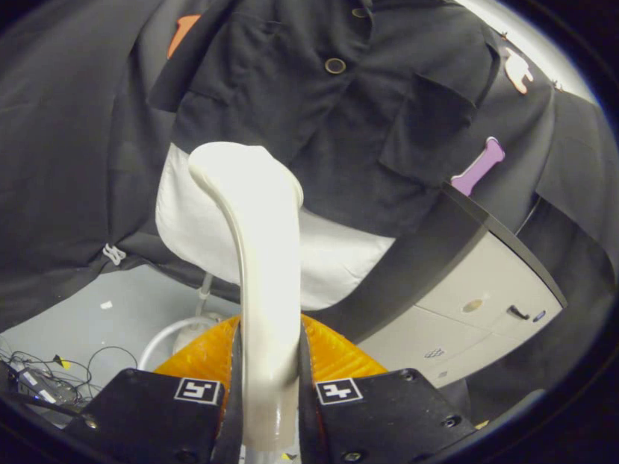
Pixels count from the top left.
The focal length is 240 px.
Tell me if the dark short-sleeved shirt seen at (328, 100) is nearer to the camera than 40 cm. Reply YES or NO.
YES
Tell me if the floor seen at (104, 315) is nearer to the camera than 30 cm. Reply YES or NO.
NO
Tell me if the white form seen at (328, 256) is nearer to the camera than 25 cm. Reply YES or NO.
NO
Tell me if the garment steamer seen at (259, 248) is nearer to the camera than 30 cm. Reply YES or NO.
YES
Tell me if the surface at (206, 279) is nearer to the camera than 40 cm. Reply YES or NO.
NO
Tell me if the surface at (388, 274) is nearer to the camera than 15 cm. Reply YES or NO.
NO
